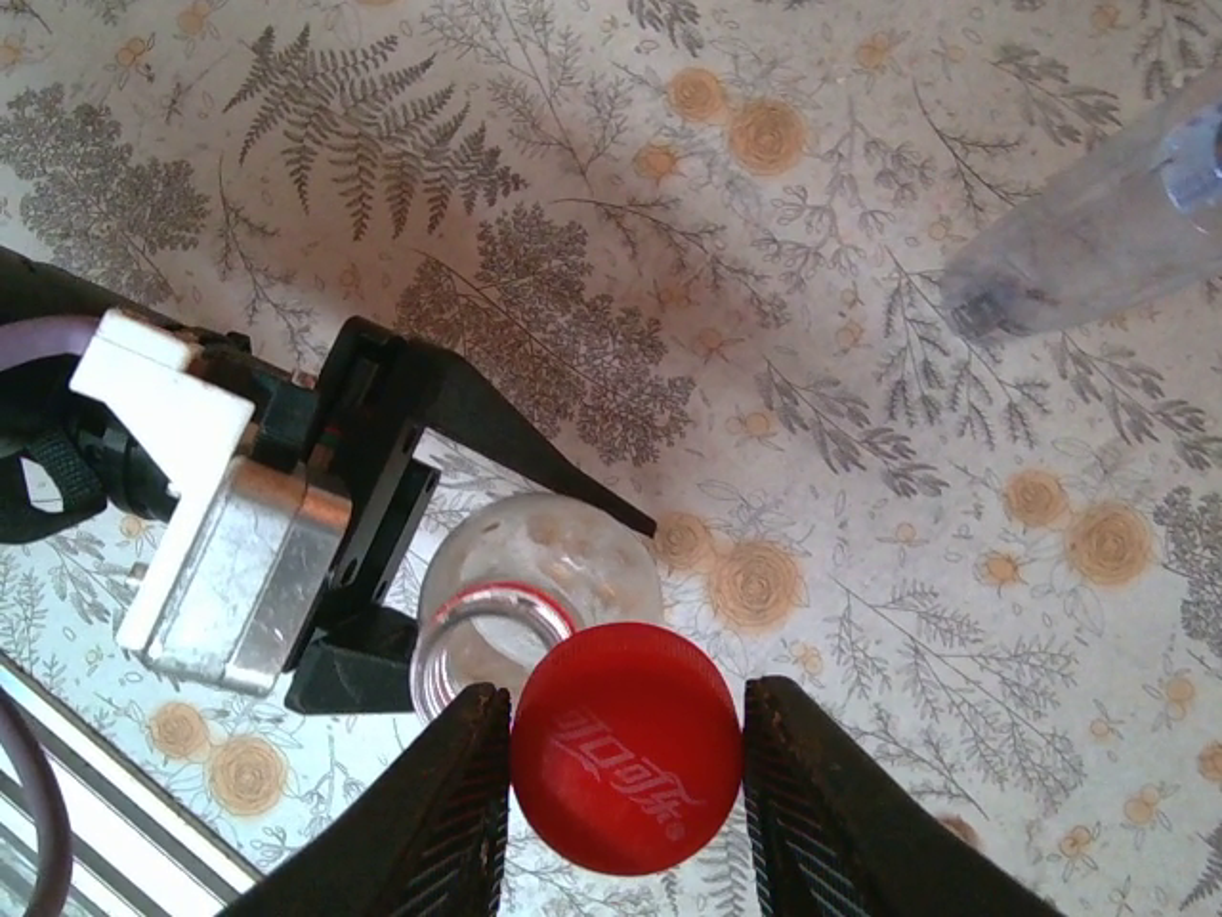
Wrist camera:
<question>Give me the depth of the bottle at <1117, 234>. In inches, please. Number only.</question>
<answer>9.4</answer>
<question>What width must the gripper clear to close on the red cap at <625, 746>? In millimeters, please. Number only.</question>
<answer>29</answer>
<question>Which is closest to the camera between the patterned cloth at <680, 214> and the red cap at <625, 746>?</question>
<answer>red cap</answer>
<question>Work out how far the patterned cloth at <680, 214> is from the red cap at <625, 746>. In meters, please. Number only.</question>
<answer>0.319</answer>
